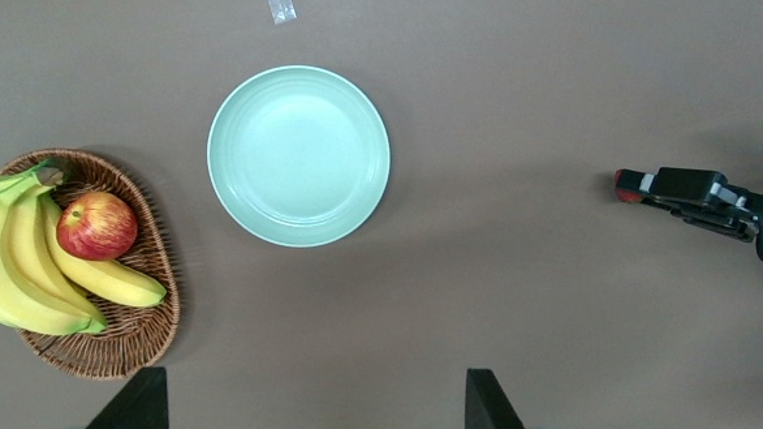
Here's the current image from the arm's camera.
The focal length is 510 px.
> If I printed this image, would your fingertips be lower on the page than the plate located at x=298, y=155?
yes
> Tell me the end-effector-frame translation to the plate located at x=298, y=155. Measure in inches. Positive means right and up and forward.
-1.9, 2.5, 16.0
